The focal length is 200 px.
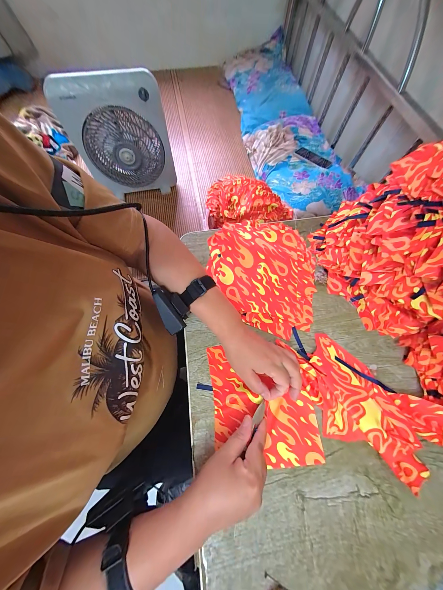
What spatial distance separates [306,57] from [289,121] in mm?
420

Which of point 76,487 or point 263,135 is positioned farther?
point 263,135

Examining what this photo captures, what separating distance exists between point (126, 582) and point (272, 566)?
17.0 centimetres

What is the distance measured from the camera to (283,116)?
3.397 feet

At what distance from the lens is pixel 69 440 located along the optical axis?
0.17 meters

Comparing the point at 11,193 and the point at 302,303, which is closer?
the point at 11,193

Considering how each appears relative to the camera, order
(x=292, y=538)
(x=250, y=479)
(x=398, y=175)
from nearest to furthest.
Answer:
(x=250, y=479), (x=292, y=538), (x=398, y=175)

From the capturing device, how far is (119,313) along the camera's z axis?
22.4cm

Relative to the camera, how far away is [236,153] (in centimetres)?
97.3

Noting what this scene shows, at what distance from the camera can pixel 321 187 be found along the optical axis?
80.3 cm

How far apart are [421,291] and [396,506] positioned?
29.2cm

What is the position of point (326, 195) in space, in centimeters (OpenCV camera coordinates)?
(42.5, -40.4, 79.4)

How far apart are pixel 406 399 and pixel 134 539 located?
1.305 ft

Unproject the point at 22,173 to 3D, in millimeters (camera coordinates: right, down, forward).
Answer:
(-156, -95, 153)

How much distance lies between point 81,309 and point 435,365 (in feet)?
1.63

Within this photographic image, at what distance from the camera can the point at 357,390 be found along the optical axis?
0.969 feet

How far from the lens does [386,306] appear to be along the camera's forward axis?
0.34 meters

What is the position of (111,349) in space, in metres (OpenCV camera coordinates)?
(-0.122, 0.061, 0.218)

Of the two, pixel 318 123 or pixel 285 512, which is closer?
pixel 285 512

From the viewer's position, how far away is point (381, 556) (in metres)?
0.24

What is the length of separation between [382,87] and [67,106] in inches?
44.22

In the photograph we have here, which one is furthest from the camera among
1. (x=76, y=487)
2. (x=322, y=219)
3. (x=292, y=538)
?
(x=322, y=219)

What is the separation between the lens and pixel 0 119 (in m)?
0.16
